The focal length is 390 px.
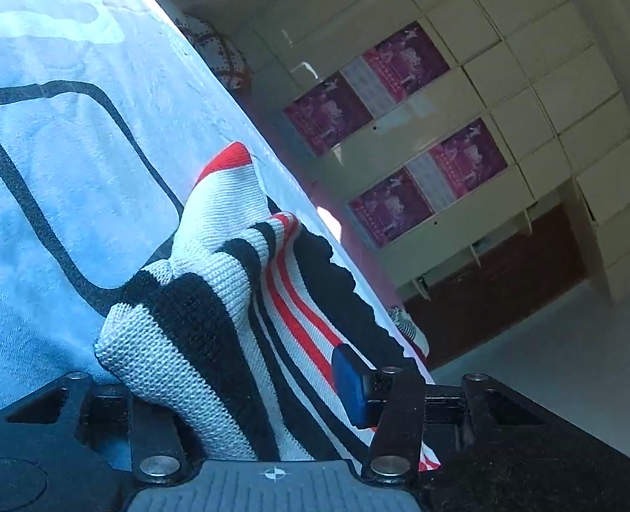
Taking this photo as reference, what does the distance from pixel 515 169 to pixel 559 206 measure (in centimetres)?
90.1

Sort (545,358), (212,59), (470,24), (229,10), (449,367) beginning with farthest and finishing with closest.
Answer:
(449,367) > (545,358) > (470,24) > (229,10) > (212,59)

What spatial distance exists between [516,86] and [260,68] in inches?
67.26

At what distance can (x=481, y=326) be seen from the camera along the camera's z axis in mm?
3434

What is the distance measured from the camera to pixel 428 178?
253.5cm

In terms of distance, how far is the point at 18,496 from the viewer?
40 mm

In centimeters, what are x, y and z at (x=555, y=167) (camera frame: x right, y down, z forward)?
(173.1, -62.2, 238.1)

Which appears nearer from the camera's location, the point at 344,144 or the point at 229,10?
the point at 229,10

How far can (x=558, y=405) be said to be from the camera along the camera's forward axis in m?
2.448

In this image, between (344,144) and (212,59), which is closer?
(212,59)

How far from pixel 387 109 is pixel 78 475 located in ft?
8.473

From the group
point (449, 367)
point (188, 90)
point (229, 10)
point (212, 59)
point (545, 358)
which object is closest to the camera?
point (188, 90)

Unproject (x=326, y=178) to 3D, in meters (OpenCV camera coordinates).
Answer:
(0.077, -0.509, 2.588)

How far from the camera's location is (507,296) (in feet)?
10.814

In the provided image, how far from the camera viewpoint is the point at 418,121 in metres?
2.393

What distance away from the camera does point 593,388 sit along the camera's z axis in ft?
7.617

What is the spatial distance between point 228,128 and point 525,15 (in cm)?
272.9

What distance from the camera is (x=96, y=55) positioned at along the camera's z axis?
175 mm

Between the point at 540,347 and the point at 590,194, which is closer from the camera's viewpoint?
the point at 590,194

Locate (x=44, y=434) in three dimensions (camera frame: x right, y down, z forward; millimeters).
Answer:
(-51, 35, 57)

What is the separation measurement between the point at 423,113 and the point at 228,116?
7.607 ft

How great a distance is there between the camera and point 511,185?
8.137 feet

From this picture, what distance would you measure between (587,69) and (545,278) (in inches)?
74.33
